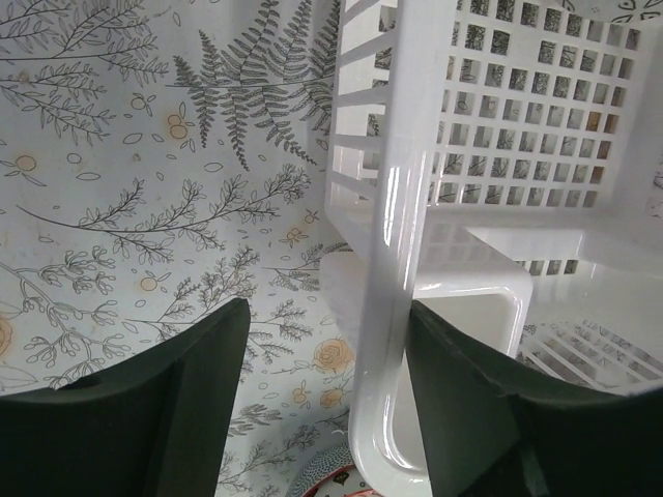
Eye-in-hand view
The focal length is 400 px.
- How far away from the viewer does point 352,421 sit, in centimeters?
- In camera coordinates, point 352,421 has a depth of 14.2 centimeters.
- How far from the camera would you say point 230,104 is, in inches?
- The camera is separated from point 230,104 by 9.1 inches.
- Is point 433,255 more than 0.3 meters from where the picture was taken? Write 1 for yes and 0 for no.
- 0
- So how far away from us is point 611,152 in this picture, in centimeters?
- The camera sees point 611,152 at a depth of 32.4 centimeters.
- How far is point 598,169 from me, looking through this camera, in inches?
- The camera sees point 598,169 at a depth of 12.9 inches.
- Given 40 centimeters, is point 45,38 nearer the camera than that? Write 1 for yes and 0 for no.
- 1
